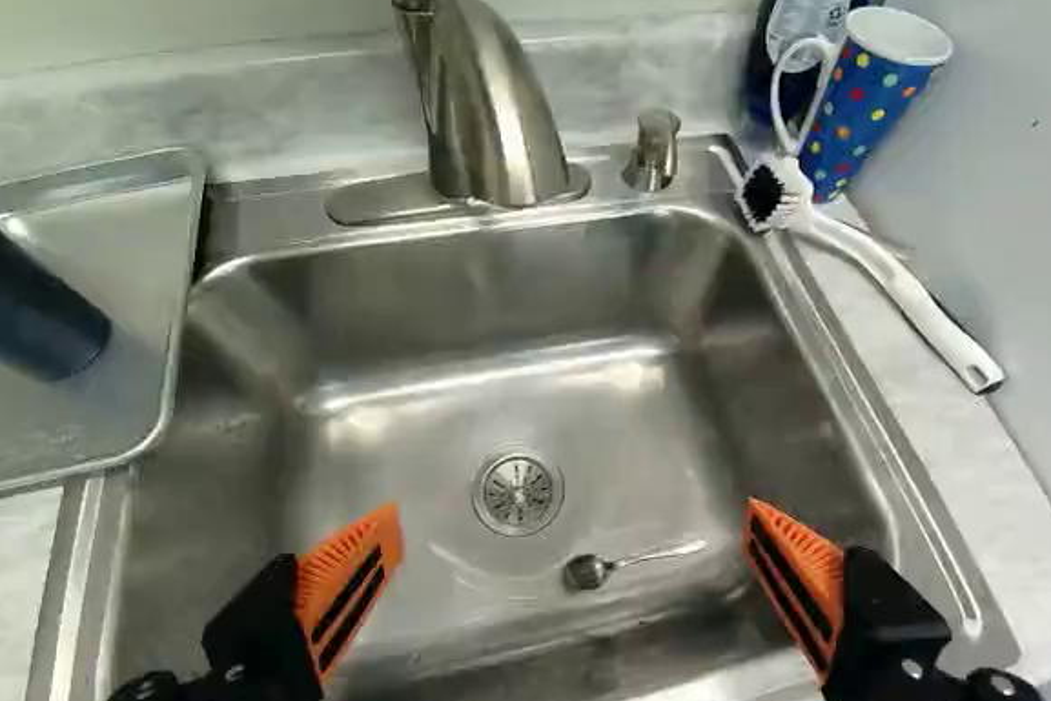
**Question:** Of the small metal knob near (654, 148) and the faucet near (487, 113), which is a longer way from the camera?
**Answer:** the small metal knob

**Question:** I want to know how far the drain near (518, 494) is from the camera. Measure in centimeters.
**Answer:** 53.2 centimeters

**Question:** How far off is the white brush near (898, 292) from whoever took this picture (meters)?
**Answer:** 0.397 meters

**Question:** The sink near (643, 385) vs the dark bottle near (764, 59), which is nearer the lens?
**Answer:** the dark bottle

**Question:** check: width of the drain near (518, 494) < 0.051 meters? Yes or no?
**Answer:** no

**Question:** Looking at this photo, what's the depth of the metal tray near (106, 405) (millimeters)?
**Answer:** 316 millimeters

